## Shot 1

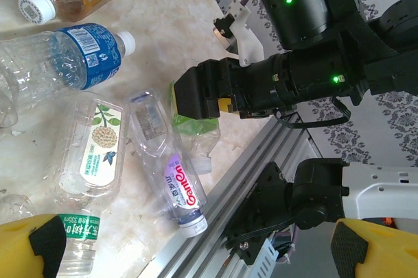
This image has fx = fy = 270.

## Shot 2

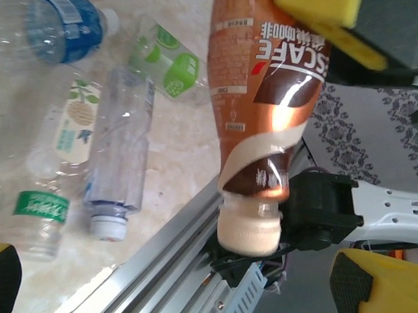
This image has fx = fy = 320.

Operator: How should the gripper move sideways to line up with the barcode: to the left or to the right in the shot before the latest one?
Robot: left
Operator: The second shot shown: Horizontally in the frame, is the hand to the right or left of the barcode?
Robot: right
